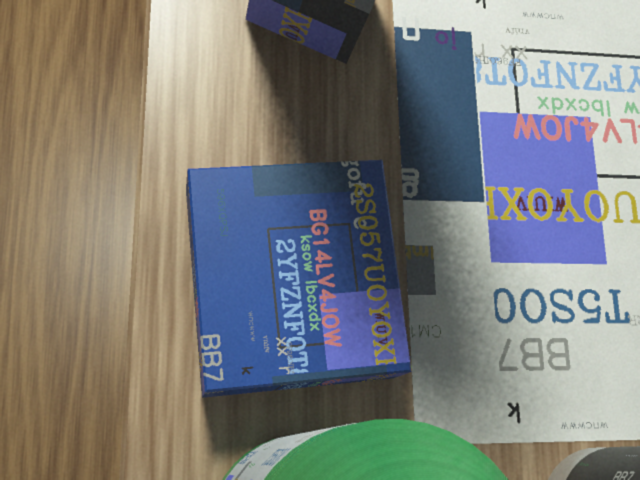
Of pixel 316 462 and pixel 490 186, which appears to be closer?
pixel 316 462

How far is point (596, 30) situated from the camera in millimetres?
375

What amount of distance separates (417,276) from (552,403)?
0.072m

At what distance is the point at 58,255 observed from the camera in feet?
3.350

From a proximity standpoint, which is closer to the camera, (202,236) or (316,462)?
(316,462)

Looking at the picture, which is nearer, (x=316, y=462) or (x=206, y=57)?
(x=316, y=462)

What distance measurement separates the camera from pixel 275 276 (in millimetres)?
294

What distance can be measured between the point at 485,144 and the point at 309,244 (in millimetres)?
99

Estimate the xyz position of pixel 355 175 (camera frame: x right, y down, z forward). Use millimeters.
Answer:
(13, -24, 309)

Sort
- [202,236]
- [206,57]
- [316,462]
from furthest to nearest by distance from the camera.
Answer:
[206,57] → [202,236] → [316,462]

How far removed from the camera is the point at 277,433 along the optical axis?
30.6 cm

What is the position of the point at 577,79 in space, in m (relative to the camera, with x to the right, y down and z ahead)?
(0.113, -0.070, 0.367)

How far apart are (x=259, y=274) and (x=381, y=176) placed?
0.059 m

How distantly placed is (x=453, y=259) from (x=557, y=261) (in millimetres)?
45

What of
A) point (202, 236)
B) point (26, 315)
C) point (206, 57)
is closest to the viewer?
point (202, 236)

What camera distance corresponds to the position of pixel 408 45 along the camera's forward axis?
14.03 inches

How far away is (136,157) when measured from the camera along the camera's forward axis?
106.9 cm

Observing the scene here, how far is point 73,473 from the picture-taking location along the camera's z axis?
96.2 centimetres

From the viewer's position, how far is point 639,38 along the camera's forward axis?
1.241 feet

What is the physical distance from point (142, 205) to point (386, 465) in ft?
0.619

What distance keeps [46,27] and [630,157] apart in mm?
913

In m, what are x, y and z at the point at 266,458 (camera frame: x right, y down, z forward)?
(-0.014, 0.057, 0.219)

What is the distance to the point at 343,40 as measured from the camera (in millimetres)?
332
